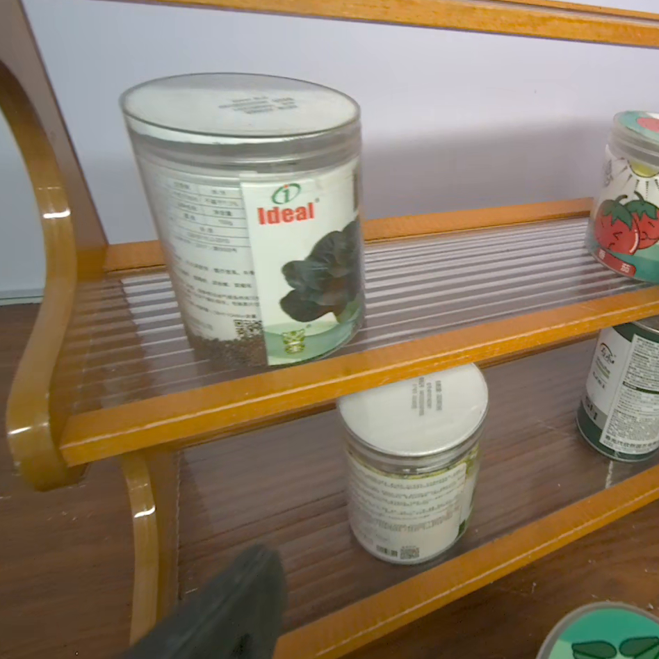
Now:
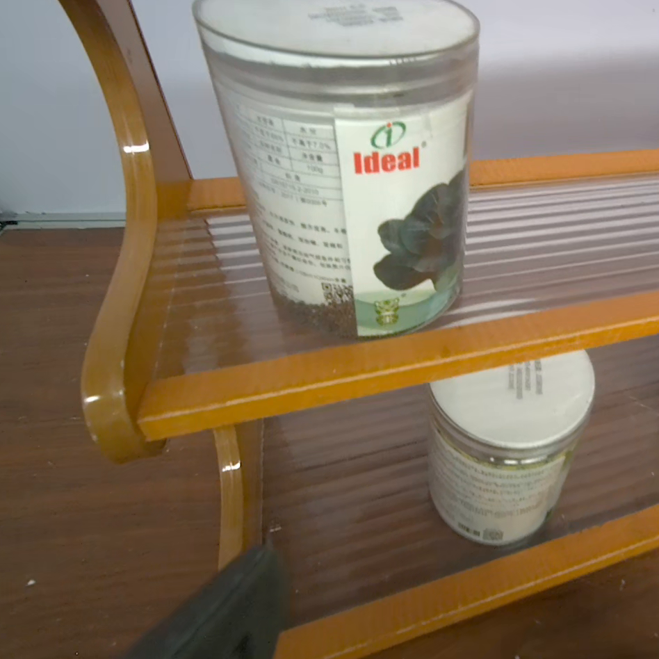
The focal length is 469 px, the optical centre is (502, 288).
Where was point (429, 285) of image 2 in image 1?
[331, 317]
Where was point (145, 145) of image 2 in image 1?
[66, 212]
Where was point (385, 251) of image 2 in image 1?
[289, 288]
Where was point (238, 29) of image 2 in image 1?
[159, 117]
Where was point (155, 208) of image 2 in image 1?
[74, 266]
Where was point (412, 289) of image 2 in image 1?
[316, 320]
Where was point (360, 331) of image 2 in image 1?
[270, 360]
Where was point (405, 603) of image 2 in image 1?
[324, 628]
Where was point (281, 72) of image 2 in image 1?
[196, 148]
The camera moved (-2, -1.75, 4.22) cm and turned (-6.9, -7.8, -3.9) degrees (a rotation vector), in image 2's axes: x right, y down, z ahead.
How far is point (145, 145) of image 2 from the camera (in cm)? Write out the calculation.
Match in image 1: (66, 212)
Lens distortion: small, but non-square pixels can throw off triangulation
Depth by eye ≈ 17.7 cm
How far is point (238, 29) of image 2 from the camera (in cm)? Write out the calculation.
Match in image 1: (159, 117)
Lens distortion: small, but non-square pixels can throw off triangulation
Depth by eye ≈ 12.6 cm
